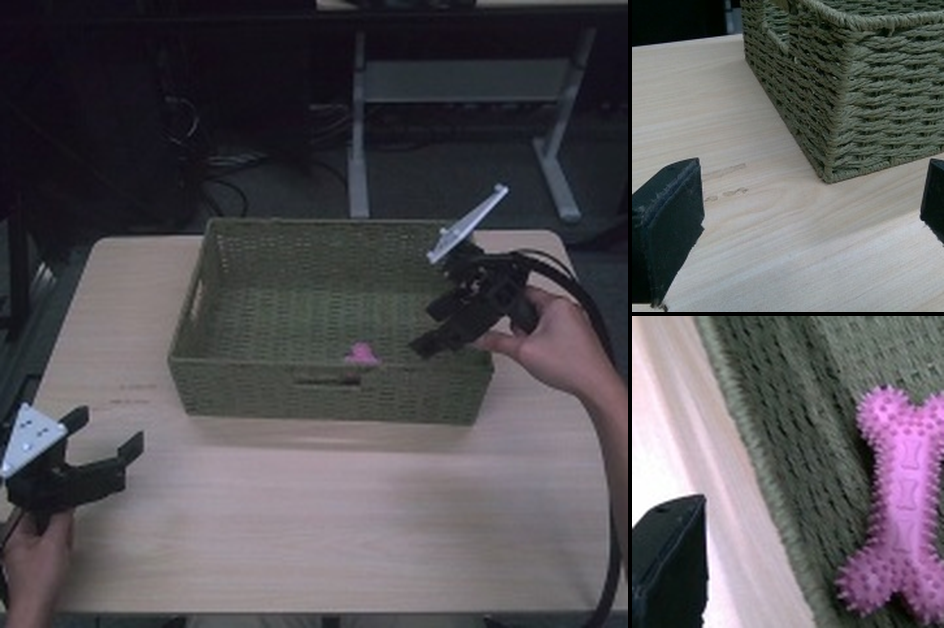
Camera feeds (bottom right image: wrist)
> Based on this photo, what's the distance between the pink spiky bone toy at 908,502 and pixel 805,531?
Best guess: 6.0 cm.
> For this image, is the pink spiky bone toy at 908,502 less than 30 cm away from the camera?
yes
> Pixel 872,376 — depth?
Around 28.7 cm.
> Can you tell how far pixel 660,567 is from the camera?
Around 7.5 cm.
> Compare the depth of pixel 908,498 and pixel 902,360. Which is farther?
pixel 902,360
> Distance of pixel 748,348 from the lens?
About 30.4 cm from the camera.
